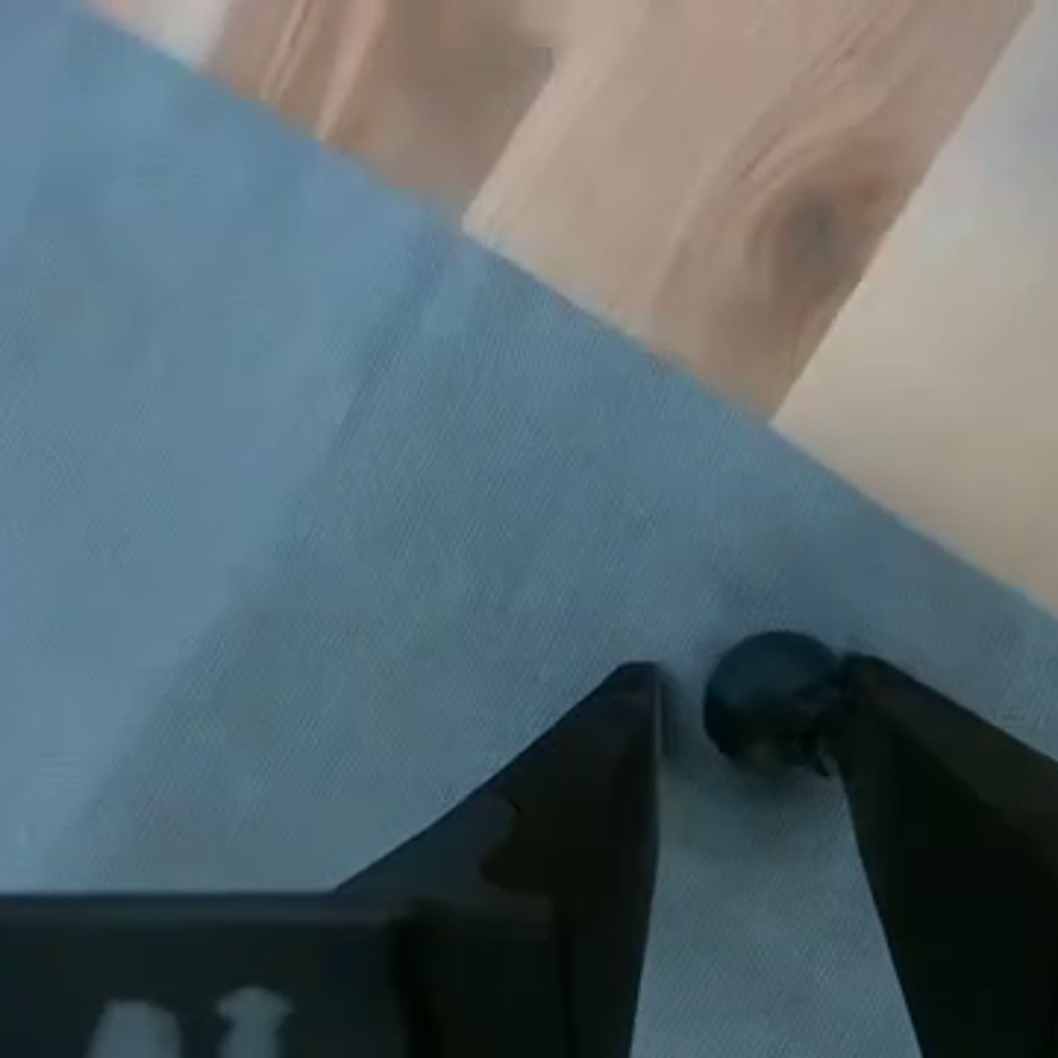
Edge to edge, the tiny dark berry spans 1.4 cm.
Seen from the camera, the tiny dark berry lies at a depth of 9.8 cm.
